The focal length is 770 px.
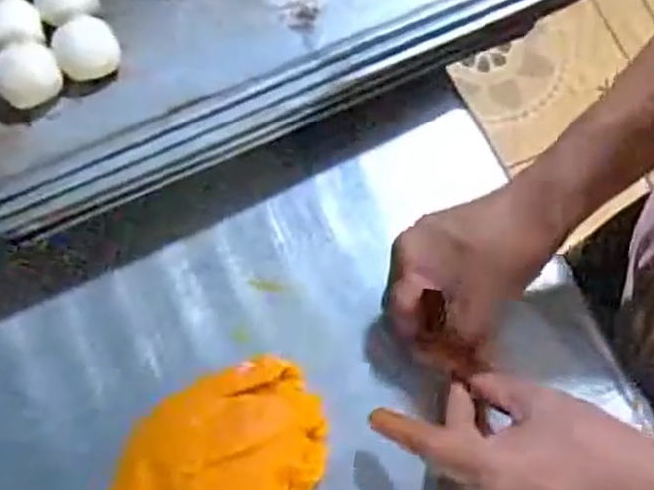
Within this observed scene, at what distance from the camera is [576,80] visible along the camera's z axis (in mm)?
1412

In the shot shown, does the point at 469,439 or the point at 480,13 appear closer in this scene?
the point at 469,439

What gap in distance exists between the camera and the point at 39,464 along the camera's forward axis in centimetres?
53.1

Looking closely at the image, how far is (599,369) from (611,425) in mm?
95

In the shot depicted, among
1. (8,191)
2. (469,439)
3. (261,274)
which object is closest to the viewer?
(469,439)

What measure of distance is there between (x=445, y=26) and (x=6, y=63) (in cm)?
27.8

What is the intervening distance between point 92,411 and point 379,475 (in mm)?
196

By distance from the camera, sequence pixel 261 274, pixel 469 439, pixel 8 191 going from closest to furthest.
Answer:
pixel 469 439 < pixel 8 191 < pixel 261 274

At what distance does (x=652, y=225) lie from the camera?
1.945 feet

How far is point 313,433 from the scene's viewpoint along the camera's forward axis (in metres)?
0.499

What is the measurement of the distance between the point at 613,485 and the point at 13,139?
1.341 ft

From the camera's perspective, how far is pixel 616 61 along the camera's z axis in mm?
1407

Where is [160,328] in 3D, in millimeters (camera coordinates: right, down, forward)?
(-113, 56, 542)

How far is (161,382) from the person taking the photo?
535 millimetres

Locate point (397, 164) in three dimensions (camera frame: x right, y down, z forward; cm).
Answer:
(5.2, -5.9, 55.9)

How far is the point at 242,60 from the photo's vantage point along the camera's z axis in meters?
0.513

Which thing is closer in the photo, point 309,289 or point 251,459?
point 251,459

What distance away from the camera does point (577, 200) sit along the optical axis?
1.309 feet

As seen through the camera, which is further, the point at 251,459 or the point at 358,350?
the point at 358,350

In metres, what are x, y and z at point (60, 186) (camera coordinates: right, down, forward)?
(-0.167, -0.037, 0.503)

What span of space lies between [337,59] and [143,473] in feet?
0.935

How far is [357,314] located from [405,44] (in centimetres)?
18.6

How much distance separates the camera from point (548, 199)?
0.403 meters
